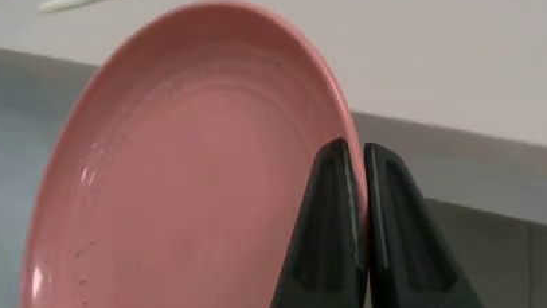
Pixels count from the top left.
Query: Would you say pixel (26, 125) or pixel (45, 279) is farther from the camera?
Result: Pixel (26, 125).
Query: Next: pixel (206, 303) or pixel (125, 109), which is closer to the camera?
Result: Pixel (206, 303).
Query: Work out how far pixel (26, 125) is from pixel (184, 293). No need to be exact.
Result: 11in.
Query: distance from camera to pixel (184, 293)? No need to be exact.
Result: 7in.
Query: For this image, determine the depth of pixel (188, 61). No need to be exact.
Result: 7in.
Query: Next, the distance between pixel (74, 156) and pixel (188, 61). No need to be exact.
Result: 3in.
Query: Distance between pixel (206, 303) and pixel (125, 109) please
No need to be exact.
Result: 4in.
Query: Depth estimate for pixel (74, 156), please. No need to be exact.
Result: 8in.
